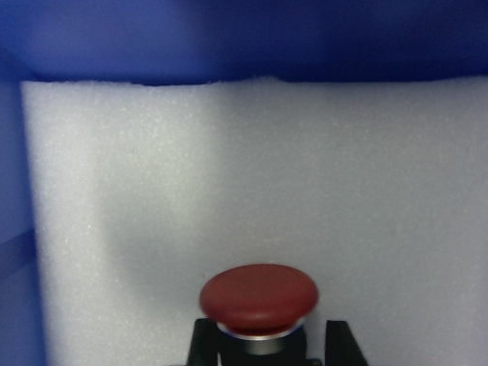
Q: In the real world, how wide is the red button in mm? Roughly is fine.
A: approximately 38mm
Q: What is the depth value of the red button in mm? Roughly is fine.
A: approximately 141mm
